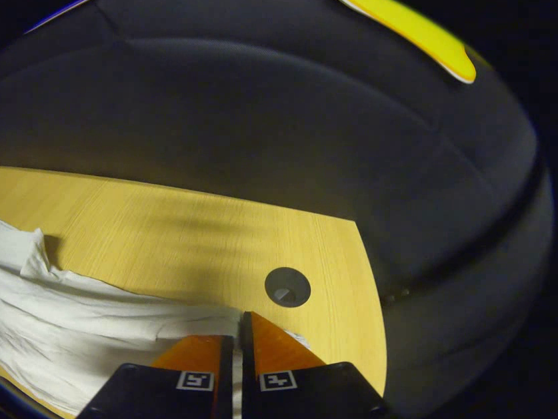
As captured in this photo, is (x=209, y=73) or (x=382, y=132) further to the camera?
(x=382, y=132)

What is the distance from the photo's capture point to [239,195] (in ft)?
1.04

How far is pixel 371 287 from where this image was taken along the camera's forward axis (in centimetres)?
28.8

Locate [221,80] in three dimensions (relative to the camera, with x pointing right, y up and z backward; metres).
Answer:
(-0.045, 0.137, -0.159)

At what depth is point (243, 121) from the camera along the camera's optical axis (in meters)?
0.20

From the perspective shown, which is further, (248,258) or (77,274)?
(248,258)

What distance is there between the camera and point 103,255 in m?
0.16

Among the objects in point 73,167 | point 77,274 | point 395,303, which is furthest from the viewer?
point 395,303

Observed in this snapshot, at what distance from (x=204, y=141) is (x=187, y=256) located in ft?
0.49

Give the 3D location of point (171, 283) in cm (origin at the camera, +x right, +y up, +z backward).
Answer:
(-10.2, -8.2, -17.7)

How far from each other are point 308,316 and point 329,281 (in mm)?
69

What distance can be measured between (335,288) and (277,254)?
9.5 cm

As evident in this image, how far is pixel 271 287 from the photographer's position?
0.22 metres

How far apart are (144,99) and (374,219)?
417 millimetres

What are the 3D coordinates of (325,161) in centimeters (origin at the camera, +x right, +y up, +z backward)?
(6.1, 6.9, -26.7)

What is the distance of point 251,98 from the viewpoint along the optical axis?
7.17 inches

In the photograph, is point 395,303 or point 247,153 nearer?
point 247,153

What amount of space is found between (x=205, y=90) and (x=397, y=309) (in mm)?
557

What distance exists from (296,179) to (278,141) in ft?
0.25

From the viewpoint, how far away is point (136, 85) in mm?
138

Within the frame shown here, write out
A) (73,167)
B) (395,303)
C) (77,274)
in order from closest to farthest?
1. (77,274)
2. (73,167)
3. (395,303)

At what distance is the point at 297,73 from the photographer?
16.1 cm

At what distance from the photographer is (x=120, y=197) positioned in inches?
9.15
